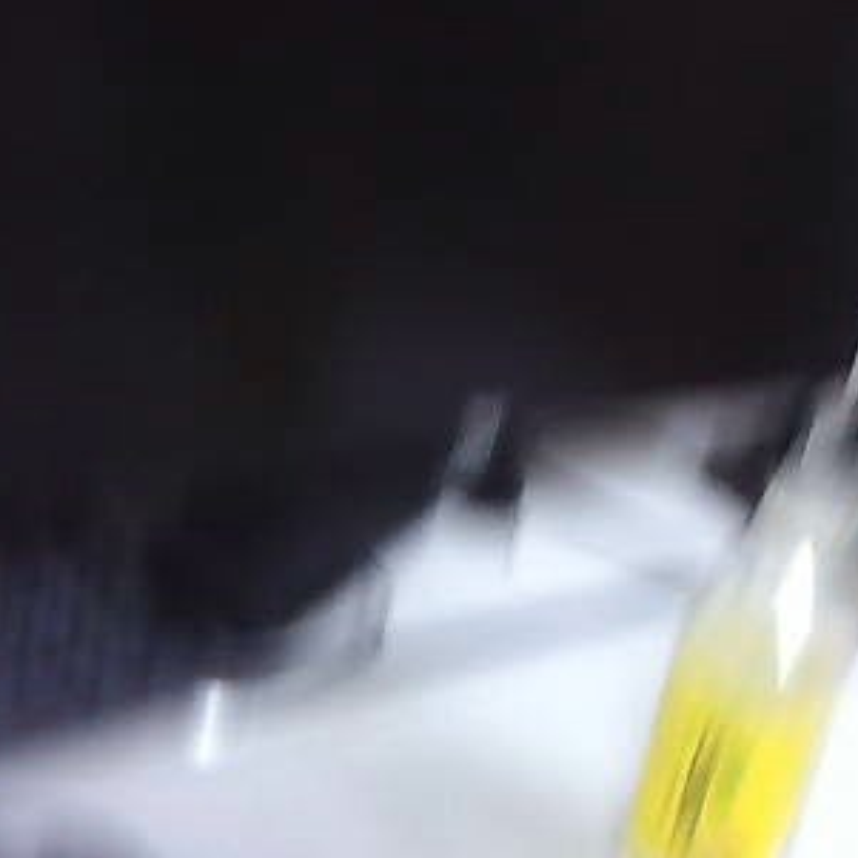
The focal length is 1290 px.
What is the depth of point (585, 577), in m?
0.67
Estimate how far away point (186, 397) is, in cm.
48.6
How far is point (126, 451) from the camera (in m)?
0.48
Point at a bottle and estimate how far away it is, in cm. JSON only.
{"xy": [771, 634], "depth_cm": 42.5}
